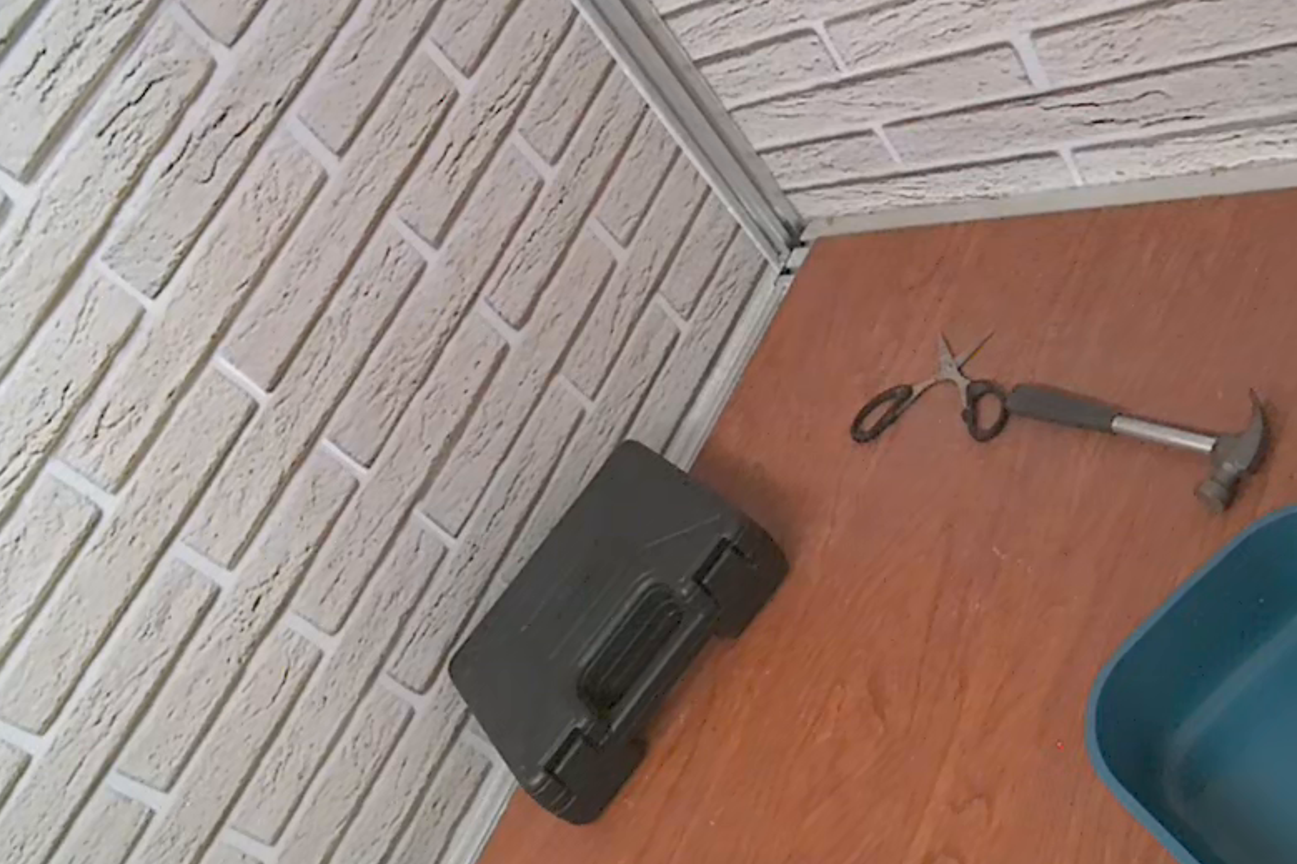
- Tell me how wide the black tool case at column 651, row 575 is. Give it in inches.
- 9.2 inches
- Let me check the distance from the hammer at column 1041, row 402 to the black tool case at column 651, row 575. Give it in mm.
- 283 millimetres
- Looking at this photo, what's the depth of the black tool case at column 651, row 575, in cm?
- 80.5 centimetres
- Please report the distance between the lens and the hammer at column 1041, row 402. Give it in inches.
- 27.6 inches
